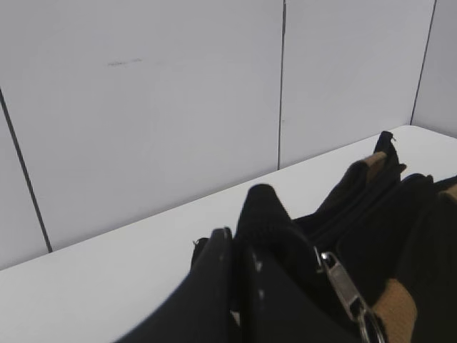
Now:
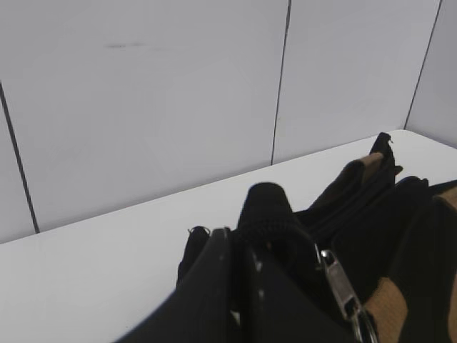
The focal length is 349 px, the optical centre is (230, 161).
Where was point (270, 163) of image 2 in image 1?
[277, 168]
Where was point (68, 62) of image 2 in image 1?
[70, 82]
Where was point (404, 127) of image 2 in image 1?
[410, 122]
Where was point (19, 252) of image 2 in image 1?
[33, 272]
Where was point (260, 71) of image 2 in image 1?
[260, 78]
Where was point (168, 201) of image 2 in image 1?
[177, 212]
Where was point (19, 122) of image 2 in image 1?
[26, 144]
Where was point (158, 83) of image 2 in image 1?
[159, 96]
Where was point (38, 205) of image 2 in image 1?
[49, 224]
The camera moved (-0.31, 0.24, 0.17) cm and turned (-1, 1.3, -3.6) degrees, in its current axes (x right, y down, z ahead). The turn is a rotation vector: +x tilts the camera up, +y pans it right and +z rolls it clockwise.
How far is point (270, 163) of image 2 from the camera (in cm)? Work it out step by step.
Same point in image 1: (277, 168)
Lens distortion: small
With the camera's turn undone = (277, 168) rotated by (1, -1.3, 3.6) degrees = (269, 165)
Parallax in y = 165 − 163 = 2 px, too small to triangulate
Depth ≈ 62.9 cm
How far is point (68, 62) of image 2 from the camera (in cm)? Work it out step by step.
Same point in image 1: (70, 82)
Lens distortion: small
With the camera's turn undone = (70, 82) rotated by (1, -1.3, 3.6) degrees = (65, 64)
Parallax in x = 65 − 68 = -3 px, too small to triangulate
Depth ≈ 39.3 cm
